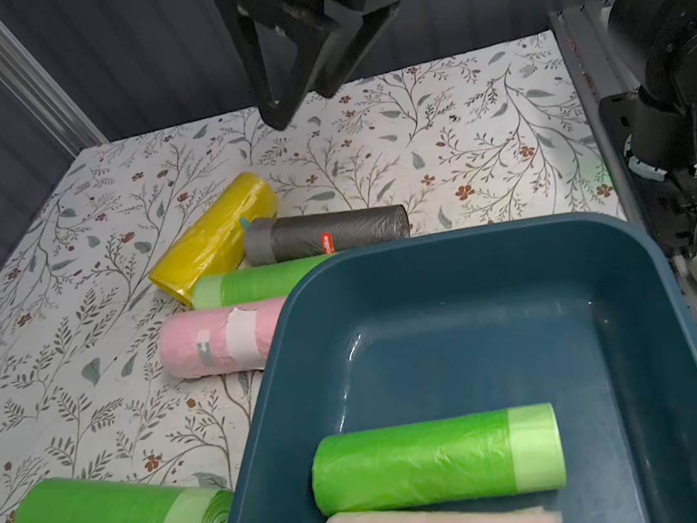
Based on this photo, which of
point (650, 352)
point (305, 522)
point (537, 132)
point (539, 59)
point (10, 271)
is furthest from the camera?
point (10, 271)

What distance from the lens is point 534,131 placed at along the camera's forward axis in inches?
17.23

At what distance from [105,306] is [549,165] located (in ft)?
1.530

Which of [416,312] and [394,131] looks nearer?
[416,312]

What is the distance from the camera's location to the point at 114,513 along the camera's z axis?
0.298 metres

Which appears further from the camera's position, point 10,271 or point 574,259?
point 10,271

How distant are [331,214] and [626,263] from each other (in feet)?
0.814

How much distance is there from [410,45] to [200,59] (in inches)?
11.64

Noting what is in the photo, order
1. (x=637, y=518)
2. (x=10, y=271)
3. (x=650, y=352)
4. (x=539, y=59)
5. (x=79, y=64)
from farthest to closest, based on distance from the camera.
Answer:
1. (x=79, y=64)
2. (x=10, y=271)
3. (x=539, y=59)
4. (x=650, y=352)
5. (x=637, y=518)

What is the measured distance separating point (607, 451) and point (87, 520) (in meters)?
0.329

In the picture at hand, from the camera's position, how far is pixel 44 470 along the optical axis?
398mm

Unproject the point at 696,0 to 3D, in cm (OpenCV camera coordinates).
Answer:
(21.0, -14.9, 24.0)

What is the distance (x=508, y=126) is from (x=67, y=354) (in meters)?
0.490

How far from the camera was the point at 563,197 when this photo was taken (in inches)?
14.58

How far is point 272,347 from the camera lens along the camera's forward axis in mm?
290

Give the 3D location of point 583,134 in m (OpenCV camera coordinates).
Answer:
(0.236, -0.120, 0.411)

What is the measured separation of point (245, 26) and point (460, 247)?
17.0cm

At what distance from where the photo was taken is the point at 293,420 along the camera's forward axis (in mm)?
282

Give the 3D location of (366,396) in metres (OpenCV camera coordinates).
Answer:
(0.015, 0.093, 0.318)

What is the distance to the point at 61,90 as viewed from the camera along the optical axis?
0.756 m

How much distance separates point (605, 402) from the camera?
250 millimetres

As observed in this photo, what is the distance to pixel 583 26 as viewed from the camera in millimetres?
525

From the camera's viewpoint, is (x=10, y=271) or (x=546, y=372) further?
(x=10, y=271)
